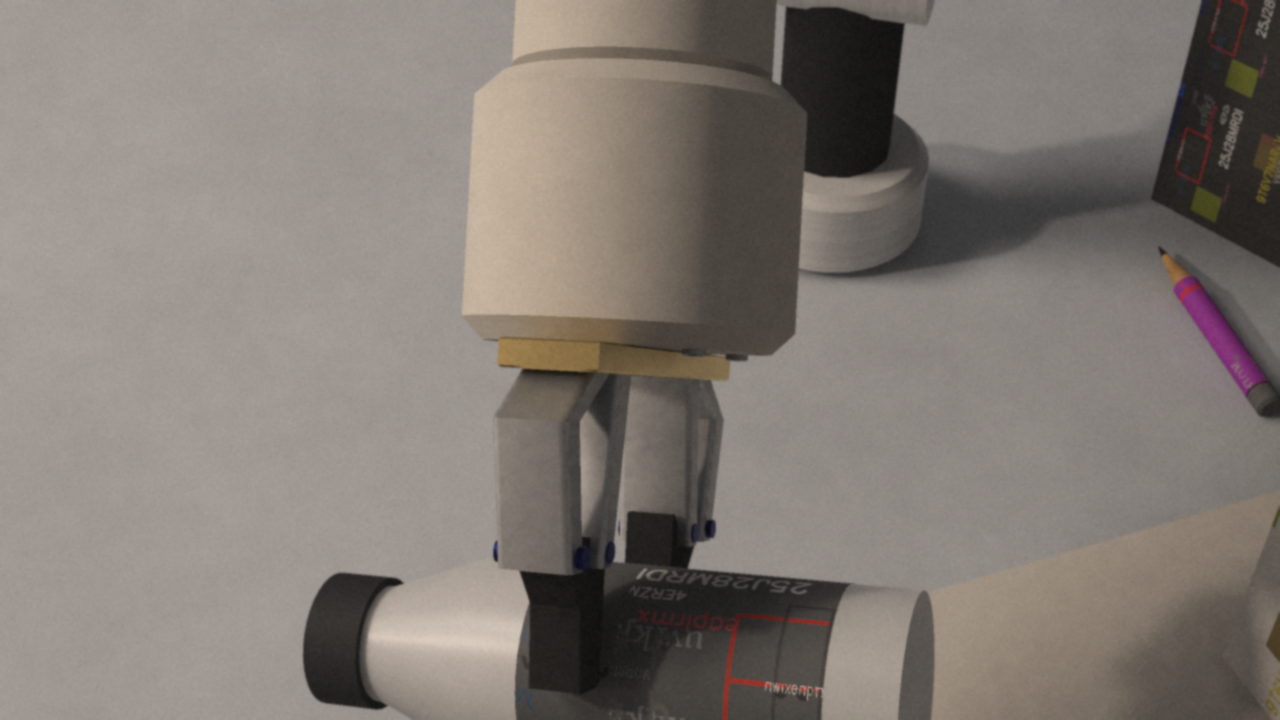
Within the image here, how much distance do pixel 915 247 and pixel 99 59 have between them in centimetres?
35.2

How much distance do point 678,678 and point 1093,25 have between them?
48.6 cm

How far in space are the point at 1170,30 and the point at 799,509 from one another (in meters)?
0.33

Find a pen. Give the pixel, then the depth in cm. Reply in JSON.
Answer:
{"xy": [1223, 339], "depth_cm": 58.4}

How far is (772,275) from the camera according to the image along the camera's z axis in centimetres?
35.5

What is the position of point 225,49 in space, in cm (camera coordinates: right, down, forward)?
(-17.6, -13.2, 73.0)

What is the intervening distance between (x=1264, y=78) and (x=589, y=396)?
1.173 ft

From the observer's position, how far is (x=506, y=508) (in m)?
0.33

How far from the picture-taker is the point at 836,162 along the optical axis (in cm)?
60.2

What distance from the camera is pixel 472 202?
0.36 m

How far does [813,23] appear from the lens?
56.8cm

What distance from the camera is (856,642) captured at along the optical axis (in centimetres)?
34.0

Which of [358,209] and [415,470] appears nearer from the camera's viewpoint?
[415,470]

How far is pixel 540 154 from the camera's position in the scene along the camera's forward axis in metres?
0.35

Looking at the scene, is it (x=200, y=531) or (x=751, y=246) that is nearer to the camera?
(x=751, y=246)

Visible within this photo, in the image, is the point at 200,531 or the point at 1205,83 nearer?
the point at 200,531

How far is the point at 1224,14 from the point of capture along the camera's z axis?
0.59m

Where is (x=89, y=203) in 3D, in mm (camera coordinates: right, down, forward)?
(-209, -59, 653)
